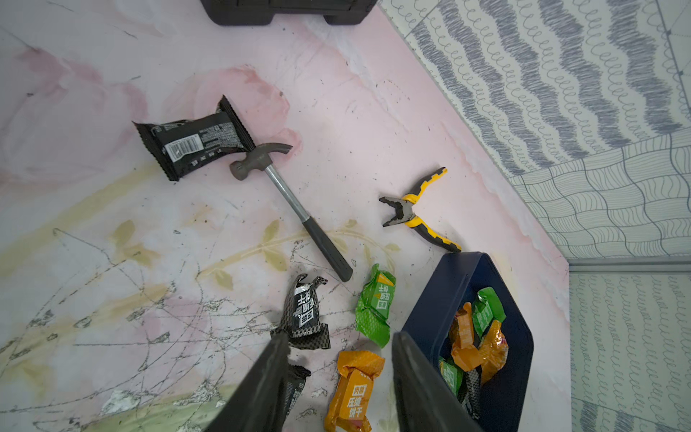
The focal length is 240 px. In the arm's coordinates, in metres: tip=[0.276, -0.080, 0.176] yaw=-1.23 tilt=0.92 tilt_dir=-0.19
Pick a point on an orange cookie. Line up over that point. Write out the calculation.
Orange cookie: at (353, 389)
Going straight down, the gripper lands at: (245, 313)
Offset right in the picture ≈ 0.107 m
Offset up in the picture ≈ -0.072 m
Picture right, in the arm's axes = (cos(yaw), sin(yaw)) = (cos(-1.23), sin(-1.23)) = (0.334, -0.942)
Picture up, in the arm's axes = (-sin(yaw), cos(yaw)) = (0.942, 0.334)
Move = offset right · picture right + offset up · picture up = 0.107 · (0.334, -0.942) + (-0.072) · (0.942, 0.334) = (-0.032, -0.125) m
Target = tip + move = (0.276, -0.080) + (-0.032, -0.125) = (0.244, -0.205) m
Length of the move = √((-0.032)² + (-0.125)²) = 0.129 m
Lined up to begin with (within 0.02 m)? 0.129 ≥ 0.02, so no
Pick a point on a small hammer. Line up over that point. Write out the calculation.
Small hammer: at (288, 194)
Going straight down, the gripper lands at: (245, 313)
Offset right in the picture ≈ 0.027 m
Offset up in the picture ≈ 0.107 m
Picture right, in the arm's axes = (cos(yaw), sin(yaw)) = (cos(-1.23), sin(-1.23)) = (0.334, -0.942)
Picture up, in the arm's axes = (-sin(yaw), cos(yaw)) = (0.942, 0.334)
Move = offset right · picture right + offset up · picture up = 0.027 · (0.334, -0.942) + 0.107 · (0.942, 0.334) = (0.110, 0.010) m
Target = tip + move = (0.276, -0.080) + (0.110, 0.010) = (0.386, -0.070) m
Length of the move = √(0.110² + 0.010²) = 0.110 m
Lined up to begin with (within 0.02 m)? 0.110 ≥ 0.02, so no
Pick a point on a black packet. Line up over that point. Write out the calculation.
Black packet: at (194, 140)
Going straight down, the gripper lands at: (245, 313)
Offset right in the picture ≈ -0.062 m
Offset up in the picture ≈ 0.130 m
Picture right, in the arm's axes = (cos(yaw), sin(yaw)) = (cos(-1.23), sin(-1.23)) = (0.334, -0.942)
Picture up, in the arm's axes = (-sin(yaw), cos(yaw)) = (0.942, 0.334)
Move = offset right · picture right + offset up · picture up = -0.062 · (0.334, -0.942) + 0.130 · (0.942, 0.334) = (0.102, 0.102) m
Target = tip + move = (0.276, -0.080) + (0.102, 0.102) = (0.378, 0.022) m
Length of the move = √(0.102² + 0.102²) = 0.144 m
Lined up to begin with (within 0.02 m)? 0.144 ≥ 0.02, so no
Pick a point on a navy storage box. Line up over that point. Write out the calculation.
Navy storage box: at (449, 291)
Going straight down, the gripper lands at: (245, 313)
Offset right in the picture ≈ 0.242 m
Offset up in the picture ≈ 0.015 m
Picture right, in the arm's axes = (cos(yaw), sin(yaw)) = (cos(-1.23), sin(-1.23)) = (0.334, -0.942)
Picture up, in the arm's axes = (-sin(yaw), cos(yaw)) = (0.942, 0.334)
Move = offset right · picture right + offset up · picture up = 0.242 · (0.334, -0.942) + 0.015 · (0.942, 0.334) = (0.095, -0.223) m
Target = tip + move = (0.276, -0.080) + (0.095, -0.223) = (0.371, -0.303) m
Length of the move = √(0.095² + (-0.223)²) = 0.242 m
Lined up to begin with (within 0.02 m)? 0.242 ≥ 0.02, so no
